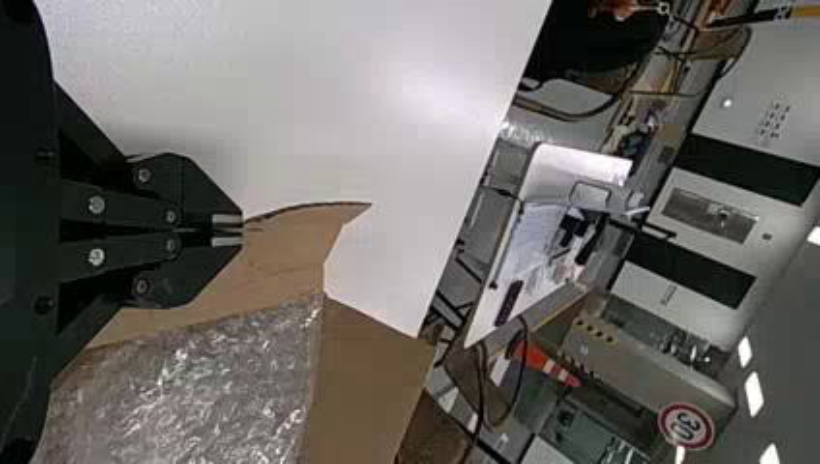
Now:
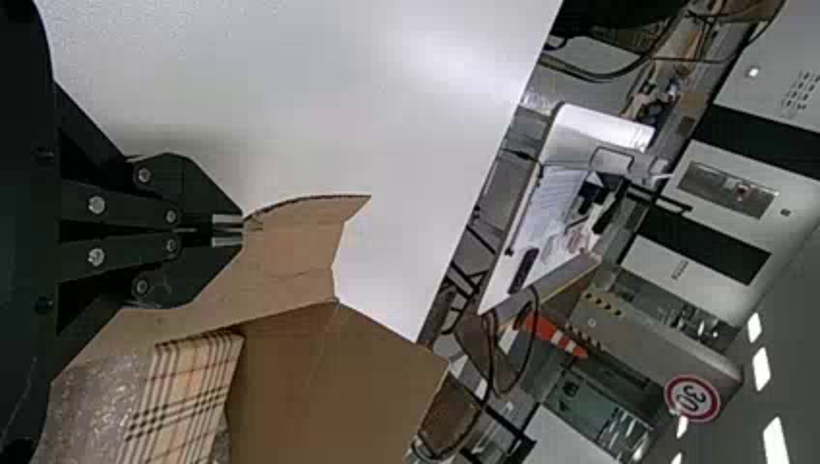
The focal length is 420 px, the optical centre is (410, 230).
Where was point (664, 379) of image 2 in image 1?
[658, 407]
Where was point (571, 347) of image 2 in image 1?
[563, 376]
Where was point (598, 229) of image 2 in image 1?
[581, 260]
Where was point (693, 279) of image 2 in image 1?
[682, 304]
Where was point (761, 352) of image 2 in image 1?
[752, 377]
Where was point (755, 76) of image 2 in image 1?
[729, 107]
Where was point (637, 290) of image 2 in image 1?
[627, 316]
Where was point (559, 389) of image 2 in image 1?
[555, 419]
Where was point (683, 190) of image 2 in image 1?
[668, 216]
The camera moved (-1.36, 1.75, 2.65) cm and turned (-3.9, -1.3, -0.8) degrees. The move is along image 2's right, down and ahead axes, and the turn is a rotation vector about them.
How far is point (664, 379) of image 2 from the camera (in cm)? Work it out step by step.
Match in image 1: (658, 407)
Lens distortion: small
Without the rotation = (658, 407) rotated by (3.9, 1.3, 0.8) degrees = (662, 380)
Parallax in x = 662 - 664 = -2 px, too small to triangulate
Depth by eye: about 702.0 cm
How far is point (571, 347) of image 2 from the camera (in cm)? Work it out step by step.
Match in image 1: (563, 376)
Lens distortion: small
Without the rotation = (563, 376) rotated by (3.9, 1.3, 0.8) degrees = (569, 348)
Parallax in x = 569 - 571 = -2 px, too small to triangulate
Depth by eye: about 457.4 cm
